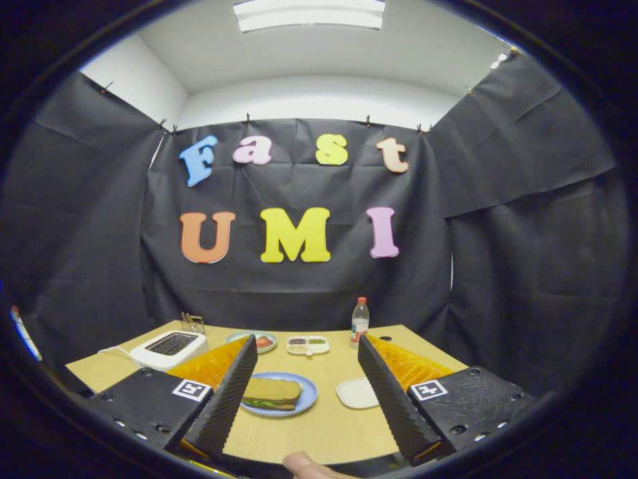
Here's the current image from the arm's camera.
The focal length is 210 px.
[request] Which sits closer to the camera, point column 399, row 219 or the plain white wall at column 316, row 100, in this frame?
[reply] Closer: point column 399, row 219
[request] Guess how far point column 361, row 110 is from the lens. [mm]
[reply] Depth: 1526 millimeters.
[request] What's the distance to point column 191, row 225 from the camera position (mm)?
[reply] 1010 millimeters, roughly.
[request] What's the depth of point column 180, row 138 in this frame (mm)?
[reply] That's 1107 millimeters.
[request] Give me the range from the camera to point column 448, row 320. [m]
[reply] 0.985 meters or so.
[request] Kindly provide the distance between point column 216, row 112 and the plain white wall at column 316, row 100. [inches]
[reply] Somewhere around 38.1 inches.
